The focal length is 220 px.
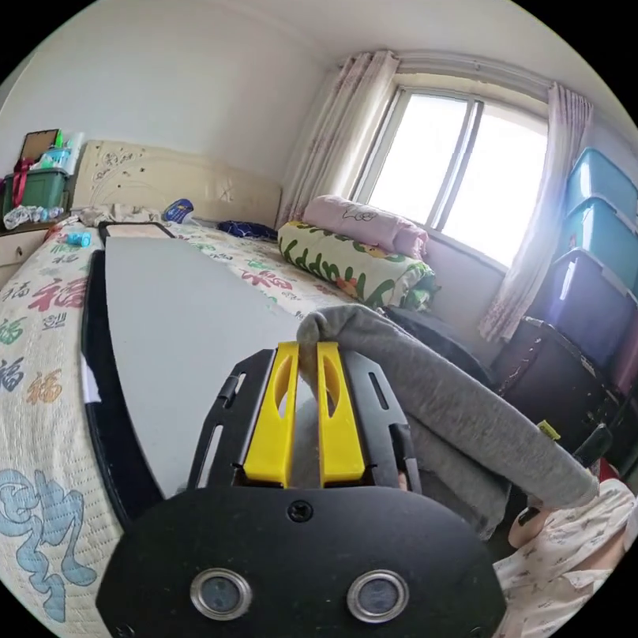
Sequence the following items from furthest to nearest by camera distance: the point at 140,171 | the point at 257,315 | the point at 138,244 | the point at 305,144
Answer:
the point at 305,144 > the point at 140,171 > the point at 138,244 > the point at 257,315

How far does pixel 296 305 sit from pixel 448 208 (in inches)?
97.16

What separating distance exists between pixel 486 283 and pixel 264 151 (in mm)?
3640

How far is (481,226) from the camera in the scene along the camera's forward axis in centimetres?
210.1

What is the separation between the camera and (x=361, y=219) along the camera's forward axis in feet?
6.330

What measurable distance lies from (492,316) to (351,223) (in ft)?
5.114

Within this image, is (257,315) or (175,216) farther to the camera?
(175,216)

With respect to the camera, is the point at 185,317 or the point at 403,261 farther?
the point at 403,261

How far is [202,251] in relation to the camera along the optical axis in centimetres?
158.0

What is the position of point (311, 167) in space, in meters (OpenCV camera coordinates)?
(-0.083, -2.289, 2.932)

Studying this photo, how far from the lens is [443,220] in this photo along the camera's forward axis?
2.404m

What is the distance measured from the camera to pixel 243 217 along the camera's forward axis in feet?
10.945

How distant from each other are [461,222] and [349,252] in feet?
5.413

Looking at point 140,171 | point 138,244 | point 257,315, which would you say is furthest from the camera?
point 140,171

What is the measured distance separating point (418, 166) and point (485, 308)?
2097 mm

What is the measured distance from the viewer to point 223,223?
284.7 centimetres

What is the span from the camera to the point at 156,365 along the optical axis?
1.485 feet

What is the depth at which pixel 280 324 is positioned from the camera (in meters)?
0.887

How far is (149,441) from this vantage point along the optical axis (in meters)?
0.290

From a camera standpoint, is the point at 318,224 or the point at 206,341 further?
the point at 318,224

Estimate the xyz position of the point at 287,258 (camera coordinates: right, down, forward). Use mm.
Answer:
(-331, -638, 2287)

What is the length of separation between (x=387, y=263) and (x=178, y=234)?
193.7cm

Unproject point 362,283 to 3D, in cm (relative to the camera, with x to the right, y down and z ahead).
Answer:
(33.9, -27.8, 173.2)
